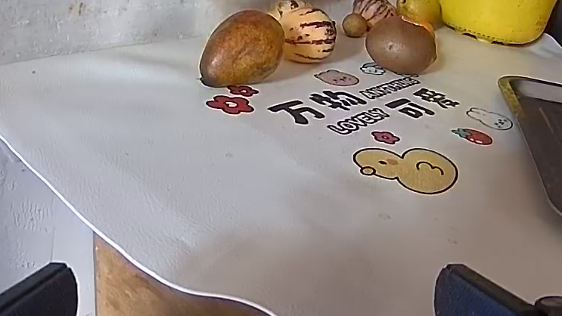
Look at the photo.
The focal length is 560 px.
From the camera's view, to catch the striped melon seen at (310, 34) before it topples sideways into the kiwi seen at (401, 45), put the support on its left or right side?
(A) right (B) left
(A) right

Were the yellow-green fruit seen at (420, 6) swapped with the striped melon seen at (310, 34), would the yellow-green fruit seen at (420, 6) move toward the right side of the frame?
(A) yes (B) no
(B) no

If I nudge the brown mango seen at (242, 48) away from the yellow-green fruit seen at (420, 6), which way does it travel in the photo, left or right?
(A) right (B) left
(B) left

